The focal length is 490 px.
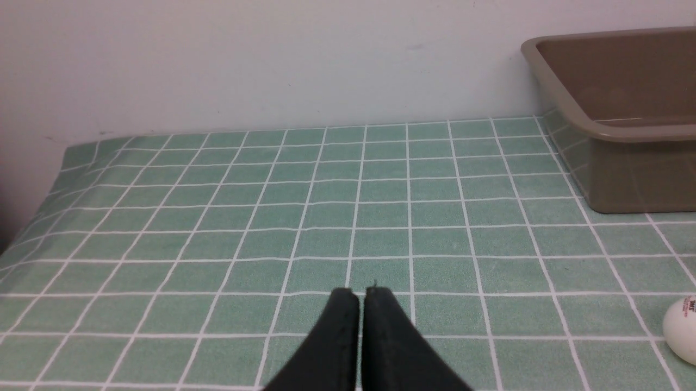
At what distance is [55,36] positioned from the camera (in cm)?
54.4

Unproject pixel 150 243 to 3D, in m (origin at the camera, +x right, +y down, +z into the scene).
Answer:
(-0.172, 0.036, 0.424)

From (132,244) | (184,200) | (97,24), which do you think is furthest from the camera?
(97,24)

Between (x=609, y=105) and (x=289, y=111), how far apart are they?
0.349 meters

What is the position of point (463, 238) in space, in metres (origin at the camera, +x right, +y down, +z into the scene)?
(0.091, 0.029, 0.395)

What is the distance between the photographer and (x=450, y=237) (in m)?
0.398

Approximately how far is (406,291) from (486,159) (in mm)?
203

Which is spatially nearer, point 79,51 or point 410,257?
point 410,257

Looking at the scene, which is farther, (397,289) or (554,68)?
(554,68)

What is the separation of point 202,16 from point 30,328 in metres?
0.341

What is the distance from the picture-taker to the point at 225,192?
48.4 cm

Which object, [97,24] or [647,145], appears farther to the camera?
[97,24]

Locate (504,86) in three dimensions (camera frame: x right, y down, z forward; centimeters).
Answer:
(17.1, -12.8, 54.5)

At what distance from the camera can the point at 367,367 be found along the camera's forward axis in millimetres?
102

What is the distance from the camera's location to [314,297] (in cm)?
35.4

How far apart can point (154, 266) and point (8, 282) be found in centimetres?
11.7

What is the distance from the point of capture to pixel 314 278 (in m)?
0.371

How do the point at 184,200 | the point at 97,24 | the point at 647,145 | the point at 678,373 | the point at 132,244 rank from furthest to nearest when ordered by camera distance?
the point at 97,24
the point at 184,200
the point at 132,244
the point at 647,145
the point at 678,373

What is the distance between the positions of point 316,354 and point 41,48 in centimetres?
61.3

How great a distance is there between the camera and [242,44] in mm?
536

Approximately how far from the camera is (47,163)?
0.644 m

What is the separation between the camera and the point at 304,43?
20.92 inches

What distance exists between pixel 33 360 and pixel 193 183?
221 millimetres
